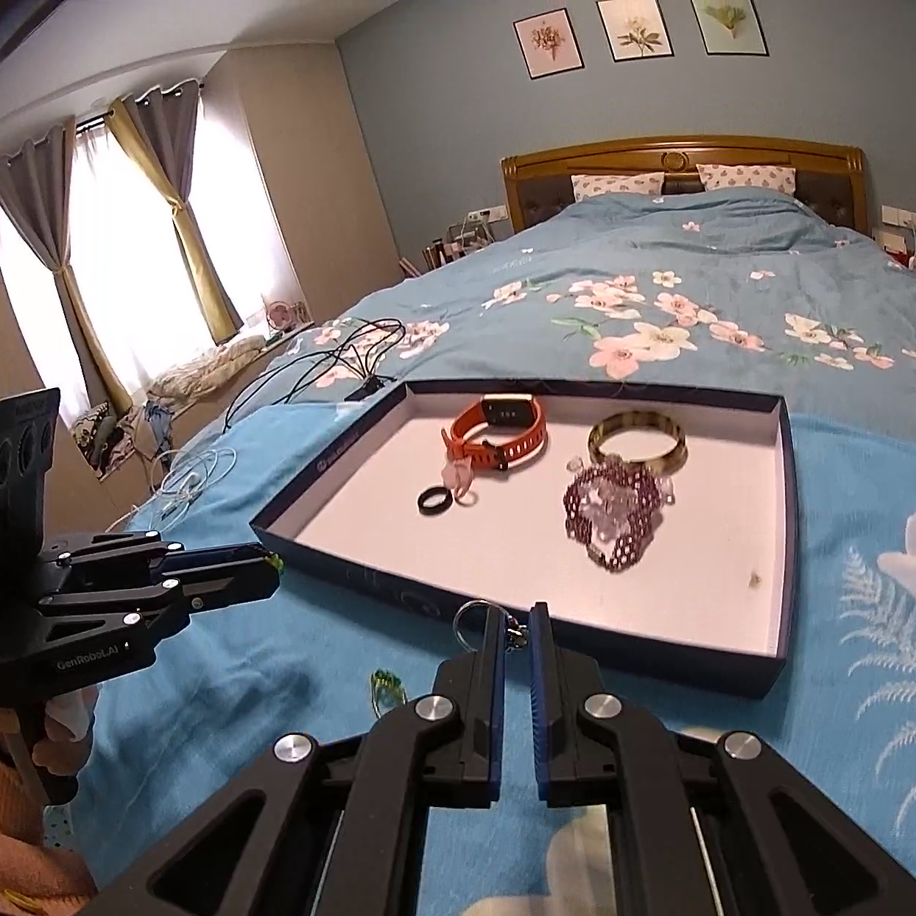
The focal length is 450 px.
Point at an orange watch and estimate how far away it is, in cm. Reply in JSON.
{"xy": [495, 410], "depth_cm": 32.3}
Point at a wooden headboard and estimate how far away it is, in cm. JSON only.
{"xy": [831, 184], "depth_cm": 117.4}
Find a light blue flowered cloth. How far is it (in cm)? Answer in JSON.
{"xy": [721, 287], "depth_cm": 76.4}
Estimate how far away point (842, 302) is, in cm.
67.3
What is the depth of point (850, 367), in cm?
46.6
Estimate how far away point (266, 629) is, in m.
0.23
